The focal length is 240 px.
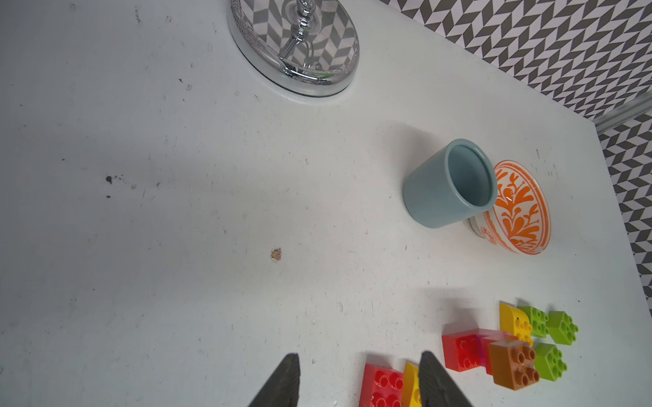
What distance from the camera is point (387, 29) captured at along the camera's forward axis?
1.259 feet

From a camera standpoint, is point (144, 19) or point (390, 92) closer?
point (144, 19)

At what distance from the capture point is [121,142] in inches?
8.31

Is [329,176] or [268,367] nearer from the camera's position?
[268,367]

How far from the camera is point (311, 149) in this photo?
0.882 ft

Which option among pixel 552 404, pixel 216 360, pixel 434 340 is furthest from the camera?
pixel 552 404

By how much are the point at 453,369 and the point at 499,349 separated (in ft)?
0.19

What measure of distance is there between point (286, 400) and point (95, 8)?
0.33m

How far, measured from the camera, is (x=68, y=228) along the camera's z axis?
0.599 ft

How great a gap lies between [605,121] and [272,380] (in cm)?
99.3

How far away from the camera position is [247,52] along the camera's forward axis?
0.873ft

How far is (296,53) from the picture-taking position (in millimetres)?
275

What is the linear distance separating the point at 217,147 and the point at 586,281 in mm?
614

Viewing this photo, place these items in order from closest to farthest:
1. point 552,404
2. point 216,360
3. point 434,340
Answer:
point 216,360
point 434,340
point 552,404

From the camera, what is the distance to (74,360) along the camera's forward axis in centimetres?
16.1

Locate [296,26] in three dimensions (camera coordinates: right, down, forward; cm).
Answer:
(-2.9, -18.1, 28.3)

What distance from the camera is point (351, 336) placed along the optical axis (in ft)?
0.72

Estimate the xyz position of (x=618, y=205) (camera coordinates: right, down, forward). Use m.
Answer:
(0.786, 0.000, 0.568)

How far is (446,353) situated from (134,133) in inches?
13.96

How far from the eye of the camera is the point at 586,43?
443mm

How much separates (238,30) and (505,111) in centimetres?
46.9

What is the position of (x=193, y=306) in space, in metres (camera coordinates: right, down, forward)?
(-0.101, 0.076, 0.189)
